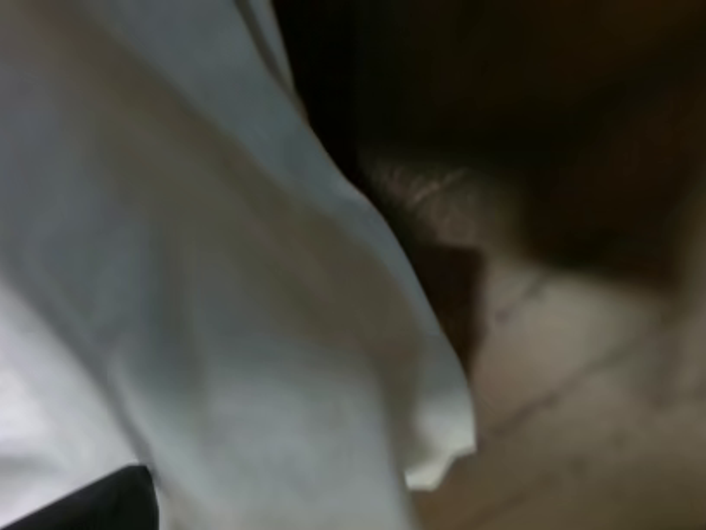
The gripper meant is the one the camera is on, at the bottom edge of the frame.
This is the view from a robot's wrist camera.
Relative to my fingertips, how far to the side is the white cloth near (156, 305)? No need to be exact. Use a full sentence.
The lateral move that lines the hand up with the white cloth near (156, 305) is 2 inches to the left.
Going 1.9 inches along the direction the fingers point: short of the white cloth near (156, 305) still?
no
